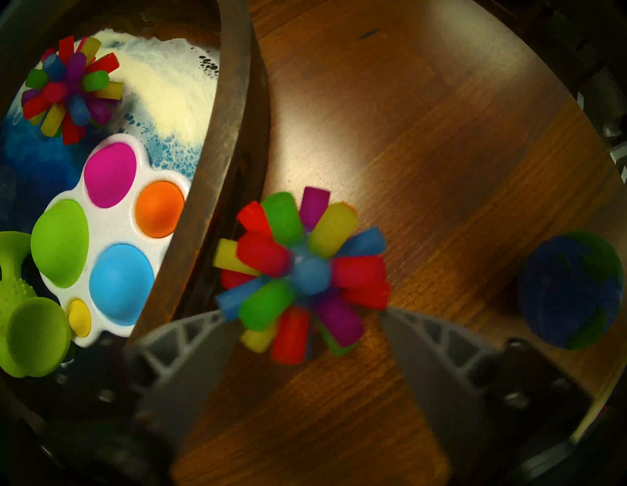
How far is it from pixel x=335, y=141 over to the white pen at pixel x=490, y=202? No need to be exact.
This image doesn't seem to have a white pen in it.
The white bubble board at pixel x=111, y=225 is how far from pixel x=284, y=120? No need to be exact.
13cm
